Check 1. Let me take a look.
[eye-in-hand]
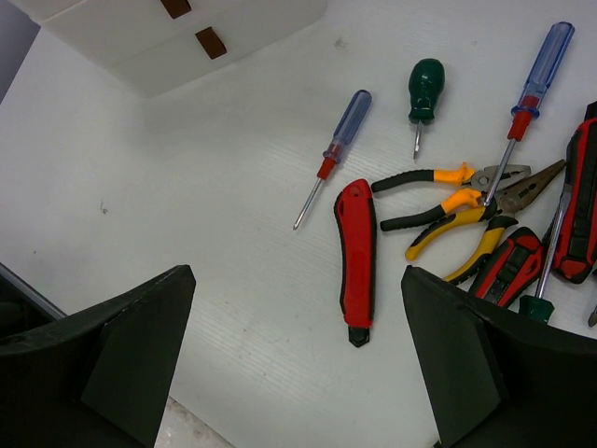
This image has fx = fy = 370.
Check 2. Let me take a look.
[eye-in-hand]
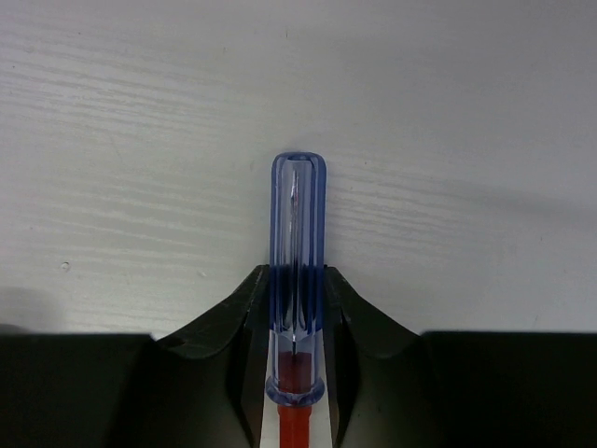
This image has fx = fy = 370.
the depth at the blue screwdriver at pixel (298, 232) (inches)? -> 5.2 inches
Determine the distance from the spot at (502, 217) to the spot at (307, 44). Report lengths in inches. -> 4.2 inches
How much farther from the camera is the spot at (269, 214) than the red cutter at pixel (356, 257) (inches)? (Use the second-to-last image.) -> 2.1 inches
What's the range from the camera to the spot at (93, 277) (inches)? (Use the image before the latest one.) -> 18.1 inches
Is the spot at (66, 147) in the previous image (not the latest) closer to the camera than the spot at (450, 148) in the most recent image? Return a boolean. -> False
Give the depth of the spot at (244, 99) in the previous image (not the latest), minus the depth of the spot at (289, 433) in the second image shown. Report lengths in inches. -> 11.6 inches
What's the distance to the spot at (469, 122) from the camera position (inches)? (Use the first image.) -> 14.0 inches
